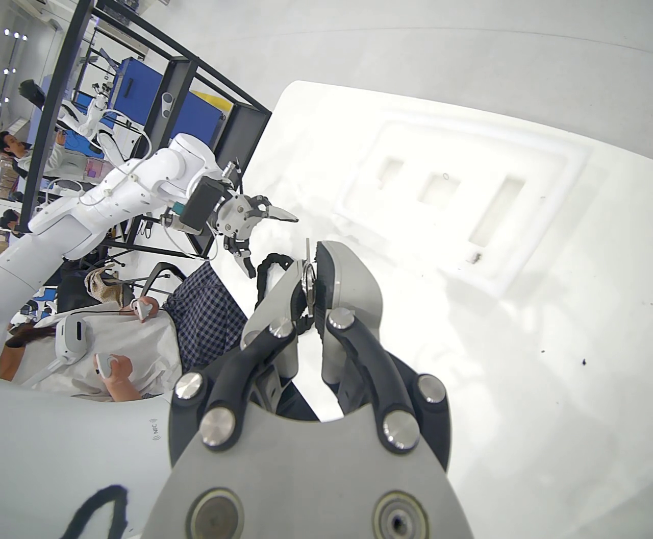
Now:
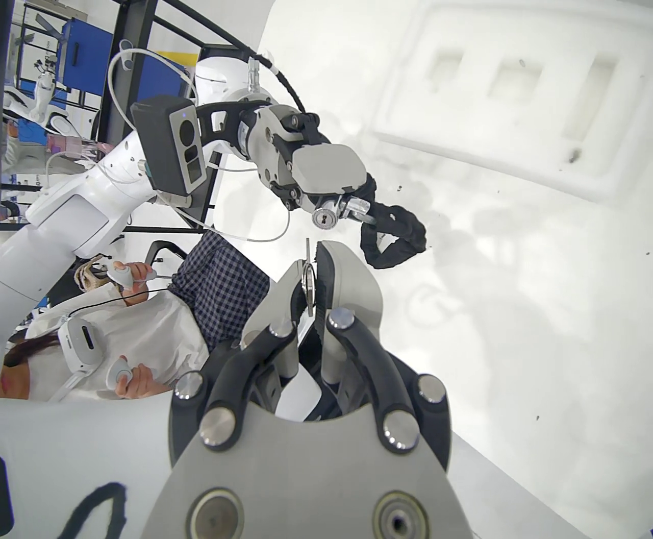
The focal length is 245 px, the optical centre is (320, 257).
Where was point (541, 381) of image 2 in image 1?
hidden
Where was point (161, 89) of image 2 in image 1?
[198, 127]
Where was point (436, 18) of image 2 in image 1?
[391, 131]
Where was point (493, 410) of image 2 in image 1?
hidden
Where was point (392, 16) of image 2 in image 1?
[363, 121]
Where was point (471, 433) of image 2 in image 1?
hidden
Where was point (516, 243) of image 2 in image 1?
[431, 321]
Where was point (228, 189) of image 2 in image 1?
hidden
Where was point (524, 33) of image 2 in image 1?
[451, 153]
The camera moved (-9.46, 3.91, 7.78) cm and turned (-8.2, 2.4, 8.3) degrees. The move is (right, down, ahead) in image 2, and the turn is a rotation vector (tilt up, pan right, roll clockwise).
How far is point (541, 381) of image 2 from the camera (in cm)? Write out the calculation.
Same point in image 1: hidden, so can't triangulate
Depth by eye ~ 30.0 cm
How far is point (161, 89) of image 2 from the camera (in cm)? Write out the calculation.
Same point in image 1: (198, 127)
Lens distortion: too large to triangulate
Depth by eye ~ 157.0 cm
